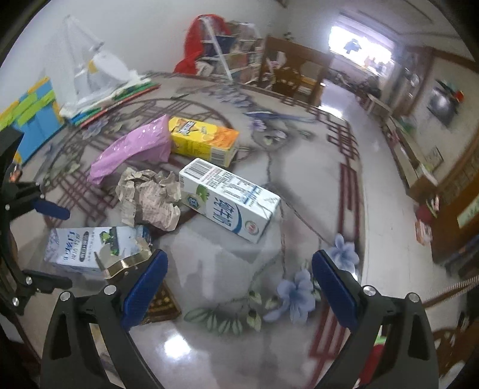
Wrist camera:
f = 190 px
check: width of the milk carton < 0.04 meters? Reply YES or NO.
Answer:
NO
For this image, determine the depth of the milk carton. Measure in metres. Number only.
Answer:
0.183
